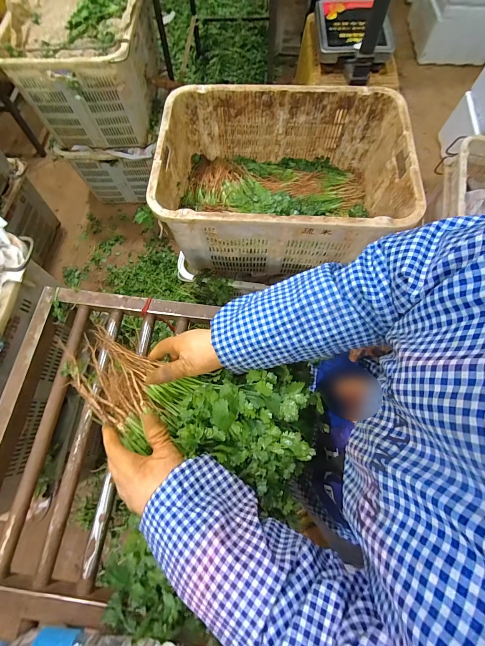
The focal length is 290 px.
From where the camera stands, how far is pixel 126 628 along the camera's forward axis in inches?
14.58

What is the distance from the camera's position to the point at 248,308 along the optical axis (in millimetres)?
375

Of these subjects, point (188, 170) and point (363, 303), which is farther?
point (188, 170)

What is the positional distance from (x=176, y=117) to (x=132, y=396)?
33.76 inches

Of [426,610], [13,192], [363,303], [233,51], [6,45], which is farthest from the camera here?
[233,51]

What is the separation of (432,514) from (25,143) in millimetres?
2549

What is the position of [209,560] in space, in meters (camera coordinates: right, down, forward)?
(-0.031, 0.224, 0.292)

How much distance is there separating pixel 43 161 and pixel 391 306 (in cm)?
215.6

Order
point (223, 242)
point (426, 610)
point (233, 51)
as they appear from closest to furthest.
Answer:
point (426, 610) → point (223, 242) → point (233, 51)

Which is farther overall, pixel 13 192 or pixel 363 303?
pixel 13 192

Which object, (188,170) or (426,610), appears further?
(188,170)

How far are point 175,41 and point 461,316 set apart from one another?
2.767 meters

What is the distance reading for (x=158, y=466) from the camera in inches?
13.83

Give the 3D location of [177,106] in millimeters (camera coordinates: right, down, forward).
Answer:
(-195, -648, 831)

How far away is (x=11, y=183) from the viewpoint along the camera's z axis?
117.7 centimetres

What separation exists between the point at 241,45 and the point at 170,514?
247.2cm

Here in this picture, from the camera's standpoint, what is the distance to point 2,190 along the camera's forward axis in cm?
114.7

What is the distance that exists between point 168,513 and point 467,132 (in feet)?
7.623

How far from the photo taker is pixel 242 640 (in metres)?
0.267

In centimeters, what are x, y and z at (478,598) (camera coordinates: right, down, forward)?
(12.0, 14.0, 16.0)

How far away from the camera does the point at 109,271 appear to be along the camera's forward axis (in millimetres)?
1430

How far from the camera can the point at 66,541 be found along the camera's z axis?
112.1 centimetres

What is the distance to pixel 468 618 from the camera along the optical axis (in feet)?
0.521
